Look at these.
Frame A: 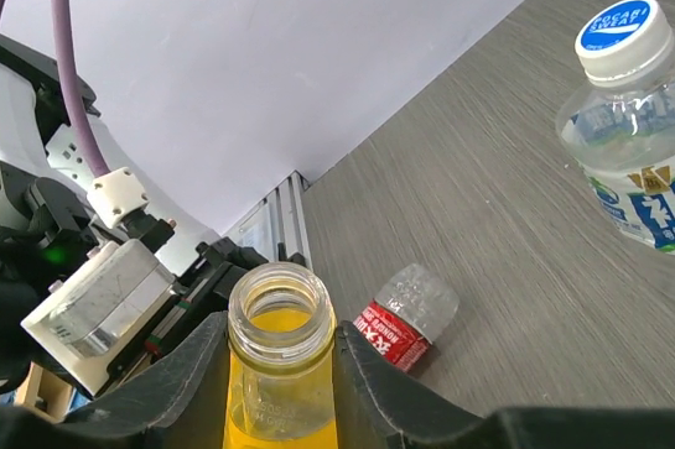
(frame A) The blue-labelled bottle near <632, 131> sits 204 millimeters from the camera.
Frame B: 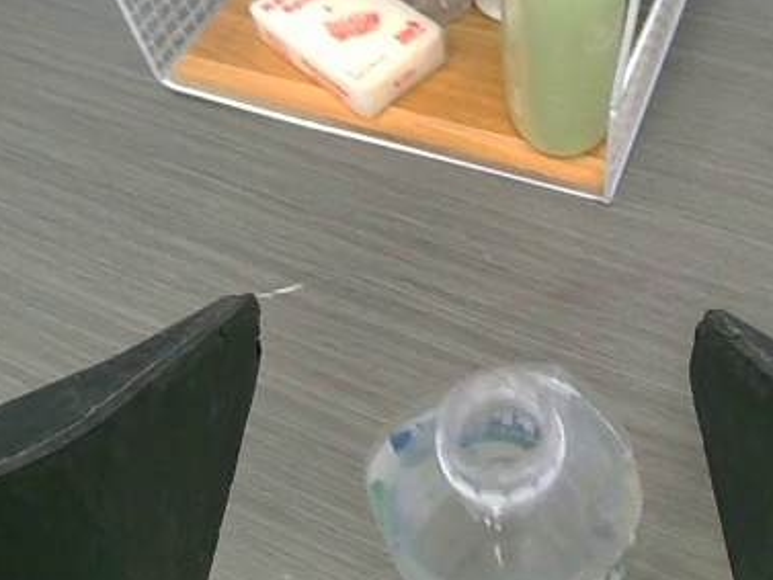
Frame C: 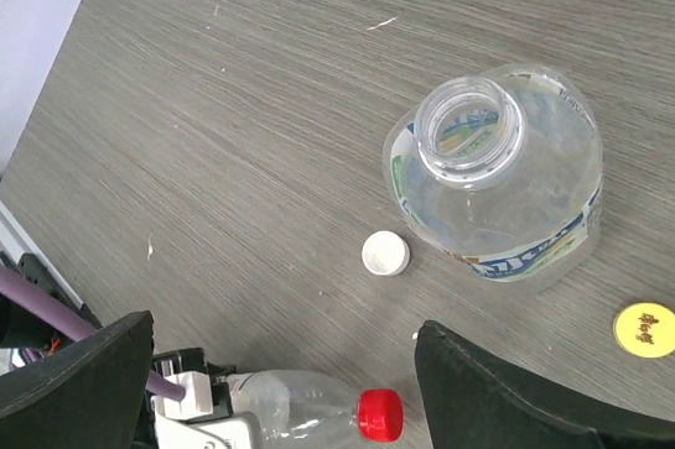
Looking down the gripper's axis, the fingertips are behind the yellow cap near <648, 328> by 59 millimeters.
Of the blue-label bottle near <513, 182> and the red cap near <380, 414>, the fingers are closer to the blue-label bottle.
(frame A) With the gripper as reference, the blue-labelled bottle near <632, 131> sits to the right.
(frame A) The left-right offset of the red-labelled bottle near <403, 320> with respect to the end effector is 94 millimeters right.
